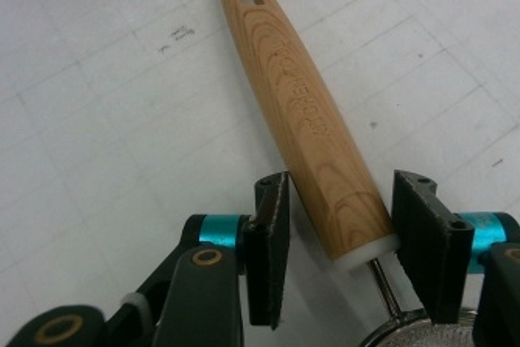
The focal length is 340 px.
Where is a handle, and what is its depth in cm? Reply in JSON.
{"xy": [324, 161], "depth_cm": 9.6}
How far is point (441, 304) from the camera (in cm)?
7.1
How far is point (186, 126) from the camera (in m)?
0.122
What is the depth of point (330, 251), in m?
0.093
